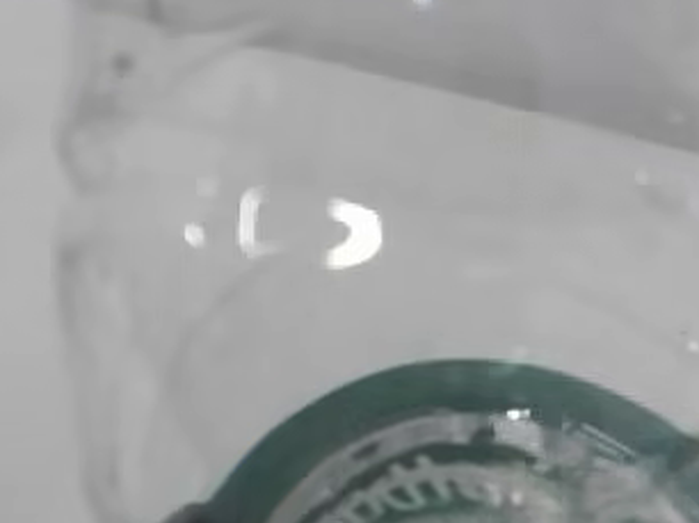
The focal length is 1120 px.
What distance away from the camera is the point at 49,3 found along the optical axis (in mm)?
491

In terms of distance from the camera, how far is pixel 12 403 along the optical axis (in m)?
0.28

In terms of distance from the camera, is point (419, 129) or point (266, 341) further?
point (419, 129)

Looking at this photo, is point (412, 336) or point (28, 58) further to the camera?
point (28, 58)

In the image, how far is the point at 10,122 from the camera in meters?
0.41

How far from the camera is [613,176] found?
325mm

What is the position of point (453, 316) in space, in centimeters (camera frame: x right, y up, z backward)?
(2.6, -1.4, -28.5)

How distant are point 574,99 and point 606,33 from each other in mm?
24

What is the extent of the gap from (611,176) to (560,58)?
4.6 centimetres

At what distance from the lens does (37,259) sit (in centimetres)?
33.2

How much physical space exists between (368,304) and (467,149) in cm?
7.9

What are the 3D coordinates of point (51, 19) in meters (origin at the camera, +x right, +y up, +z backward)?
(-0.117, 0.096, -0.477)

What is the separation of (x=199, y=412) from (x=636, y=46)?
0.552 feet

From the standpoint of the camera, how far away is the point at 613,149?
337 millimetres

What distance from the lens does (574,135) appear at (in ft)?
1.14

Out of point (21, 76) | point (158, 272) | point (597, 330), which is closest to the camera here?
point (597, 330)

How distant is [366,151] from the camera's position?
0.36 meters
